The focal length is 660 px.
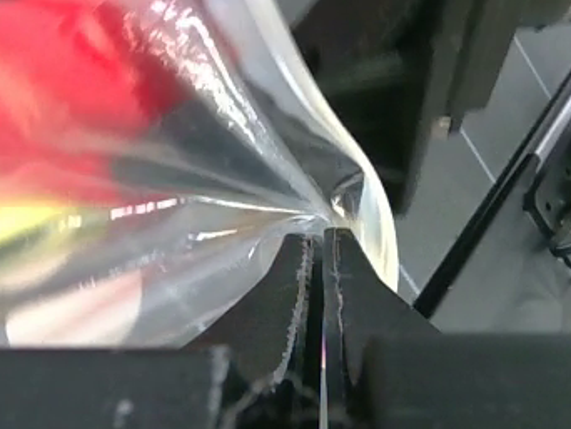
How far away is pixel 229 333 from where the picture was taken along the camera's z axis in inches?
3.49

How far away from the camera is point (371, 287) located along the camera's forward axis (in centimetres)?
10.4

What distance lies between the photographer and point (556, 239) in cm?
43.4

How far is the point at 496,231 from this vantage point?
411 millimetres

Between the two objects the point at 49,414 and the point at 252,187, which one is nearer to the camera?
the point at 49,414

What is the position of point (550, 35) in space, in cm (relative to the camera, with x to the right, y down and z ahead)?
(20.6, -13.9, 48.6)

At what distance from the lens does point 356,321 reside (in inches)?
3.55

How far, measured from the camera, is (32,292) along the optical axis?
0.660ft

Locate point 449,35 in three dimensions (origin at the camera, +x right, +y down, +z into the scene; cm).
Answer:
(3.0, -3.3, 11.5)

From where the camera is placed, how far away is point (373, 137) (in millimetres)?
165

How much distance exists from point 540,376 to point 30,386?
2.6 cm

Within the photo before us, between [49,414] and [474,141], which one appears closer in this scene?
[49,414]

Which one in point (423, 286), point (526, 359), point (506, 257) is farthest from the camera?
point (506, 257)

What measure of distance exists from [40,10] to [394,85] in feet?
0.346

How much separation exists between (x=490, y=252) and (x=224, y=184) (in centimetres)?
26.6

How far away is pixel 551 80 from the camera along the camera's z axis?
478 mm

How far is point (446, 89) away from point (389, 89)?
1.6 centimetres

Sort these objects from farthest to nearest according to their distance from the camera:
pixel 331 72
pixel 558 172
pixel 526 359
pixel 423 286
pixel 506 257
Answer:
pixel 558 172 > pixel 506 257 > pixel 423 286 > pixel 331 72 > pixel 526 359

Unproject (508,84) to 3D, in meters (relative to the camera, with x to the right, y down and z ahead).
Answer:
(0.156, -0.091, 0.444)

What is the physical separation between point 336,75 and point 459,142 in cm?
28.4

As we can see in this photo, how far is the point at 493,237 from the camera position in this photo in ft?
1.340

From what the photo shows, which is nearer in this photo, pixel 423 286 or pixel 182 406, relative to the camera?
pixel 182 406

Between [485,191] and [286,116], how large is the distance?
288mm
